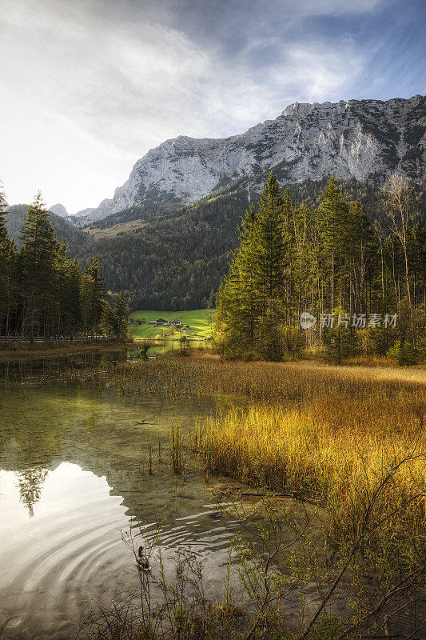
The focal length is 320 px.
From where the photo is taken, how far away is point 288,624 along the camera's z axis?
2877 mm

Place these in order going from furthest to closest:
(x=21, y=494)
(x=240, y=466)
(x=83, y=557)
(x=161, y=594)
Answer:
1. (x=240, y=466)
2. (x=21, y=494)
3. (x=83, y=557)
4. (x=161, y=594)

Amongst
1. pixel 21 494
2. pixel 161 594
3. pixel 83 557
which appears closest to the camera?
pixel 161 594

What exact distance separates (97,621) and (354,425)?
7.60 m

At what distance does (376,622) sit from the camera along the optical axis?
284cm

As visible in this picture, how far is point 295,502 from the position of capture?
558 centimetres

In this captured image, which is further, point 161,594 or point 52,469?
point 52,469

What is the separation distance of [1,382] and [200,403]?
12.8m

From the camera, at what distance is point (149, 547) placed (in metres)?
4.23

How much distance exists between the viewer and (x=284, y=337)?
31.2 metres

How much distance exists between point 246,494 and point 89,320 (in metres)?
67.0

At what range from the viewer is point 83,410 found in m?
13.4

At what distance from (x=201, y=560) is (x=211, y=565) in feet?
0.46

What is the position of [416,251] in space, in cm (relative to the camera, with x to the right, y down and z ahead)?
(3223, -1081, 5097)

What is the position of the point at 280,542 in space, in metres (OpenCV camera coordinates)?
(0.85, 2.81, 4.08)

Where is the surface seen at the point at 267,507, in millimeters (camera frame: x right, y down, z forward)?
(788, 2717, 4672)

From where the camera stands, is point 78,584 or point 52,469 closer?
point 78,584

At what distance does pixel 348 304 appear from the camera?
51438 mm

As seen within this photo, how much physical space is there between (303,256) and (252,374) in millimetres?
21764

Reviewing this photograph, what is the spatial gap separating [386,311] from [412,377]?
26.1 metres

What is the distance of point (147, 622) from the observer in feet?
9.37

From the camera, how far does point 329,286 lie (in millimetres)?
44375

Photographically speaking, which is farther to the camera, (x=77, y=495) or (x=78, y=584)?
(x=77, y=495)
